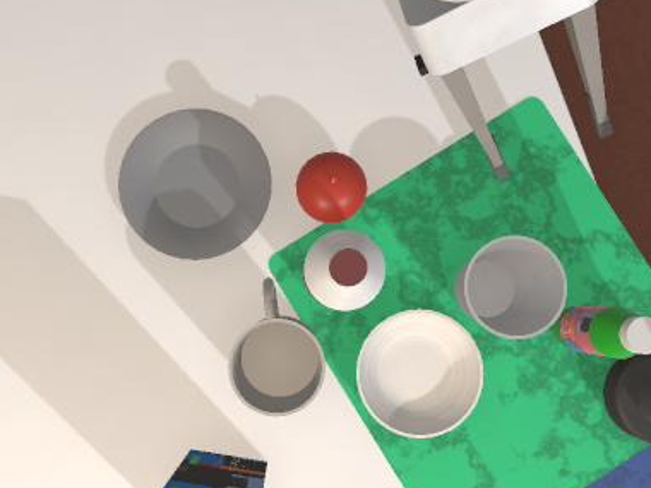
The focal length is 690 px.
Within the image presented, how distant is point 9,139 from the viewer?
2.273ft

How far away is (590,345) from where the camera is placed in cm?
62.1

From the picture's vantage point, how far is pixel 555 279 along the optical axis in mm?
616

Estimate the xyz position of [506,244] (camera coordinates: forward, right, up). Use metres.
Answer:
(0.624, 0.162, 0.000)

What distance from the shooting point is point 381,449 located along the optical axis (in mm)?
682

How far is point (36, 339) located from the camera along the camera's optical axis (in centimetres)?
67.8

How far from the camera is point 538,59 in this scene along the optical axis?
0.721 metres

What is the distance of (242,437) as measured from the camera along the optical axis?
679 mm

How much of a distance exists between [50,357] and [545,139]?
543 millimetres

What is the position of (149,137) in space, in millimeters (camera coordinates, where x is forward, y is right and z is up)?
(684, -174, 105)

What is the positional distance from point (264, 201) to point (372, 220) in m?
0.110

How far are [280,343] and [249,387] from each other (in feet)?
0.185

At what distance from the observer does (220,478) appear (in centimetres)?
58.9

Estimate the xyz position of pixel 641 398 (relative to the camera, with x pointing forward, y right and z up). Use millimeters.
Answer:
(653, 296, -145)

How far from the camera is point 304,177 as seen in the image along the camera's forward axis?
64.8 cm
